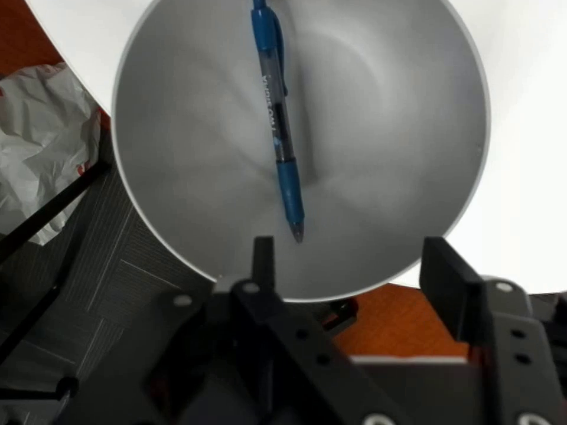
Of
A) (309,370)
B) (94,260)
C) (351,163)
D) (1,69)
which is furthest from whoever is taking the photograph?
(94,260)

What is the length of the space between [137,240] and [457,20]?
1176 mm

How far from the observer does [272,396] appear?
103 mm

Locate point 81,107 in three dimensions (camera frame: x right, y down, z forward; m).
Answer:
(-0.452, -0.237, 0.957)

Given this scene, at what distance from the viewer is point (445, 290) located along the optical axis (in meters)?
0.15

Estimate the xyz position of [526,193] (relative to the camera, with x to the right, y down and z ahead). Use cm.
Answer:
(15.2, -1.2, 27.7)

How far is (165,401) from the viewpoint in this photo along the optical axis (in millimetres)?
93

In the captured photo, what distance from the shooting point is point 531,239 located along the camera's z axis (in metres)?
0.29

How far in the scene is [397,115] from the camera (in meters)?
0.24

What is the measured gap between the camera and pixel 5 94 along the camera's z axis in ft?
2.77

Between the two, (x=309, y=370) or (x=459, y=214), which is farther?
(x=459, y=214)

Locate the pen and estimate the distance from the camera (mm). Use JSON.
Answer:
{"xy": [282, 126], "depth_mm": 232}

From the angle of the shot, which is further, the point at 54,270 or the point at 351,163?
the point at 54,270

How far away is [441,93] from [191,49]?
0.12 meters

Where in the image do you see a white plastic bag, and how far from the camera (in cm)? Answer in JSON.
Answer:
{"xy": [31, 141], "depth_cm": 83.1}

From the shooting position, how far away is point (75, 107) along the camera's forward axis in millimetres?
945

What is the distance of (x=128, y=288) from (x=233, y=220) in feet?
3.85

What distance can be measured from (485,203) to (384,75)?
11.0 cm

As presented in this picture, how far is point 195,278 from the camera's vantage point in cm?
127.6
